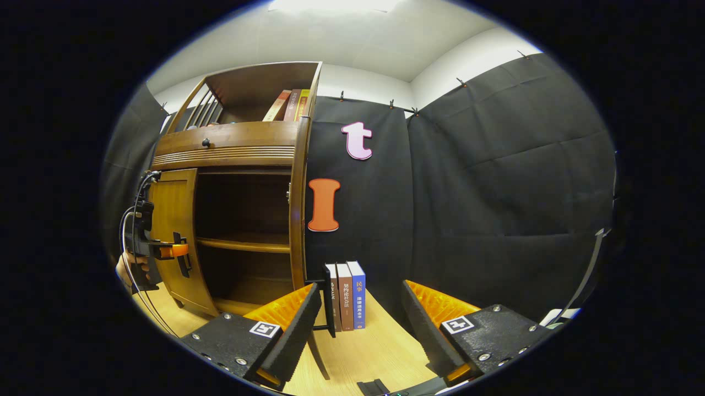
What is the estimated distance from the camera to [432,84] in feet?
3.822

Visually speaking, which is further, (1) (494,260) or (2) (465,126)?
(2) (465,126)

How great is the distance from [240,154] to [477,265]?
831 millimetres

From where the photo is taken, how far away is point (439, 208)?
0.726 meters

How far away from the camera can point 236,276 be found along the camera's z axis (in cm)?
55.1

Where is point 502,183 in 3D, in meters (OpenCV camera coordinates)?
(0.518, -0.075, 0.456)

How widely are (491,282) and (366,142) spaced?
90.5 cm

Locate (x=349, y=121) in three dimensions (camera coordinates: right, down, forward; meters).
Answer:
(-0.025, -0.483, 0.839)

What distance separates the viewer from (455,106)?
63.4cm

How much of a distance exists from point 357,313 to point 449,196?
61.7cm

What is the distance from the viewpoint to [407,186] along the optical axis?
0.867 m

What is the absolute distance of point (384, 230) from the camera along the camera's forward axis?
83.0 centimetres

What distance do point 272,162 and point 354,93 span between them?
1.312 meters

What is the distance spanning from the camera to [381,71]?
138.2 cm

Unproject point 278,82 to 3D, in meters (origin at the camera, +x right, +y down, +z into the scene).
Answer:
(-0.317, -0.569, 0.526)

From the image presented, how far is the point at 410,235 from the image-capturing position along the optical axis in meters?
0.858

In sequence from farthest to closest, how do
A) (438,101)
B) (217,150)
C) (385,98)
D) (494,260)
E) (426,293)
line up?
(385,98), (438,101), (494,260), (217,150), (426,293)

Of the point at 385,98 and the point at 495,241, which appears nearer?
the point at 495,241

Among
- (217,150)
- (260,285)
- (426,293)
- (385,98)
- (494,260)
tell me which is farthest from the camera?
(385,98)

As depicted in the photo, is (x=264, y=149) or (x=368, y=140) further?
(x=368, y=140)

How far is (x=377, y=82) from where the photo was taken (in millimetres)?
1332

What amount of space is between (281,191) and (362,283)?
1.541 ft

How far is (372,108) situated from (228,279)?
119.2 centimetres
